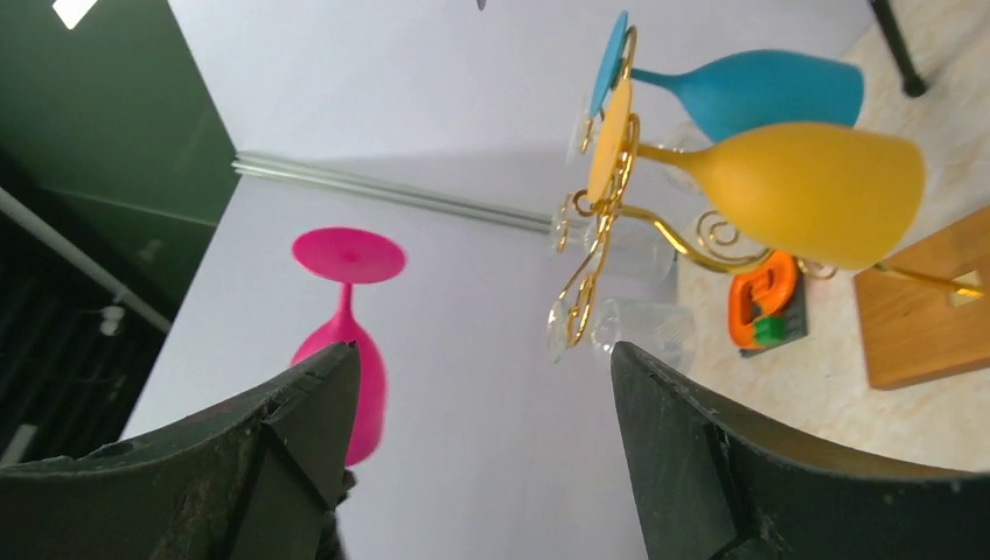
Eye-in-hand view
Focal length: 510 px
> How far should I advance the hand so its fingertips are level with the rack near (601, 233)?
Something like 20.8 centimeters.
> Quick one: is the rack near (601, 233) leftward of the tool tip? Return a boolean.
false
